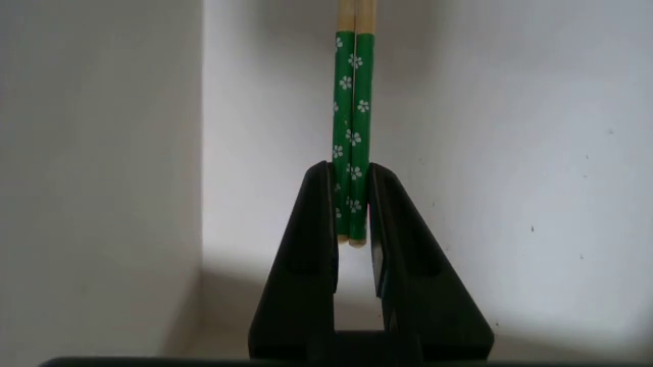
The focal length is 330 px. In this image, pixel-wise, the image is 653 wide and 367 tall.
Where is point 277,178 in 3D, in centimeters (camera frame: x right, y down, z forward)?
(-3.2, -0.3, 21.6)

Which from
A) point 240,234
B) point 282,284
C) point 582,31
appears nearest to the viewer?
point 282,284

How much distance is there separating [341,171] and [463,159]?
11.2cm

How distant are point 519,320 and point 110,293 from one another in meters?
0.263

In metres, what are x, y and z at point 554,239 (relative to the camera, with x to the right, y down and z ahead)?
(0.149, 0.036, 0.216)

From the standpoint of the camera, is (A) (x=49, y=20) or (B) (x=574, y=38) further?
(B) (x=574, y=38)

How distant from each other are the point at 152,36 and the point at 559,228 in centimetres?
25.5

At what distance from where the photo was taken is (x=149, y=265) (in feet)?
0.600

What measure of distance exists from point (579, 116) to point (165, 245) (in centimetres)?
24.9

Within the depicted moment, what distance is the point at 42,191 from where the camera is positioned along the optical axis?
4.31 inches

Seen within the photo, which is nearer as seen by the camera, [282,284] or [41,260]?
[282,284]

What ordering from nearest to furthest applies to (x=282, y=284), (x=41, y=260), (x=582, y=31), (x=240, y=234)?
1. (x=282, y=284)
2. (x=41, y=260)
3. (x=582, y=31)
4. (x=240, y=234)

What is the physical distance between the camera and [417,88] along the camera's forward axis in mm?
189

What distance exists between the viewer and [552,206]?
20.9cm

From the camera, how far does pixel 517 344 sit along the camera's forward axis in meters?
0.252

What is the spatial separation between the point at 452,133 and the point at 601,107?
0.080 metres

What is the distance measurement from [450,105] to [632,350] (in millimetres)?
225

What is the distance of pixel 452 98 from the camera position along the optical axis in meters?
0.191

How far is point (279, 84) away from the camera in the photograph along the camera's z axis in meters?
0.191

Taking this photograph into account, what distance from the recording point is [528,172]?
204mm

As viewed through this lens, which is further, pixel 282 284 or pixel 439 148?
pixel 439 148

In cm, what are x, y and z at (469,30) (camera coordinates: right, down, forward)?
(7.7, -8.2, 17.6)

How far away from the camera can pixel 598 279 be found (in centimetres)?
22.2
